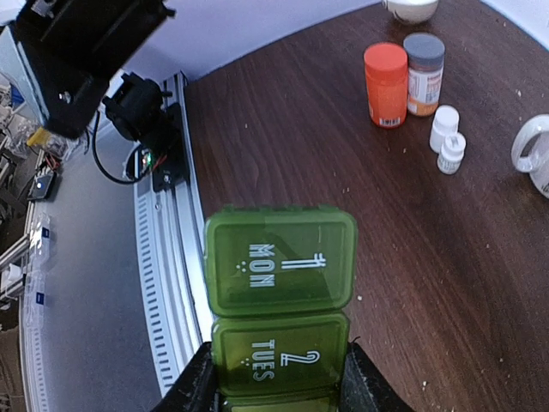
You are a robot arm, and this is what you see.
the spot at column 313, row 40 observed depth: 50.1 cm
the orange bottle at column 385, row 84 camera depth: 30.1 cm
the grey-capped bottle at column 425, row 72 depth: 29.0 cm
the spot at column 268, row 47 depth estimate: 53.2 cm
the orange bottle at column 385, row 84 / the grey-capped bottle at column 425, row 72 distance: 5.4 cm
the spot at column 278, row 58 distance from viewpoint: 50.6 cm
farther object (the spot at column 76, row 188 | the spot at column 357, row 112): the spot at column 76, row 188
